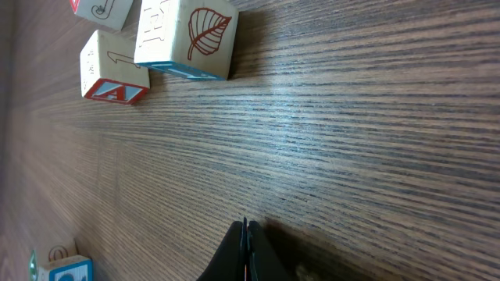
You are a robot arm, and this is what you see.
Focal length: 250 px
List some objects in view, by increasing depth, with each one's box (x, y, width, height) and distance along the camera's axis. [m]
- white wooden block: [134, 0, 104, 80]; 0.093 m
- white wooden block: [80, 30, 70, 75]; 0.139 m

